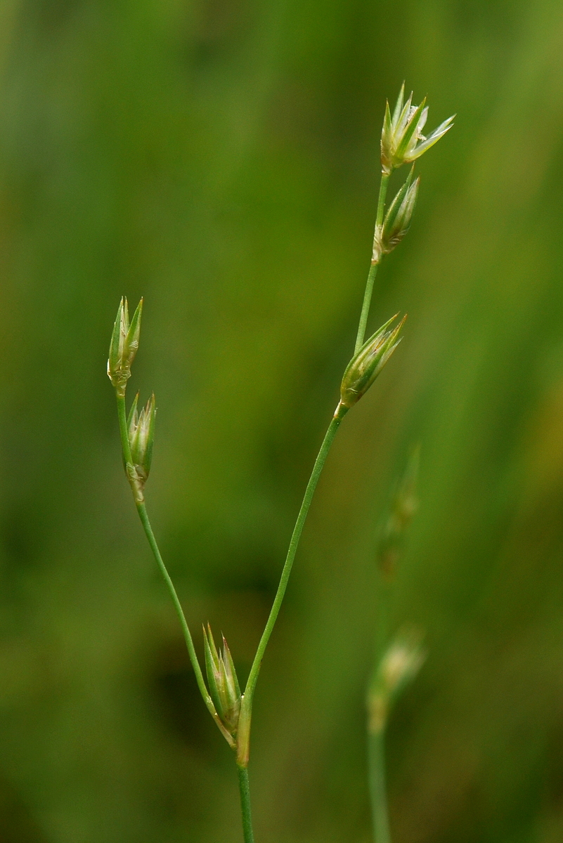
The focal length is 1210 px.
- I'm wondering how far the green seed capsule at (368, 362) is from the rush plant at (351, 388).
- That's roughly 0.2 cm.
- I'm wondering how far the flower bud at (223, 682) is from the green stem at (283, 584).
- That's roughly 0.7 cm.
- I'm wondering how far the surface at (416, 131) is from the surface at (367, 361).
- That's roughly 1.4 cm.
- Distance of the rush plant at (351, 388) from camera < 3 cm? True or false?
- false
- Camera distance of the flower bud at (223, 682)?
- It's roughly 6.6 cm from the lens.
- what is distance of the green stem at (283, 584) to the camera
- I'd say 6.3 cm.
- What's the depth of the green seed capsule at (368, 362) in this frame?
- 6.7 cm from the camera.
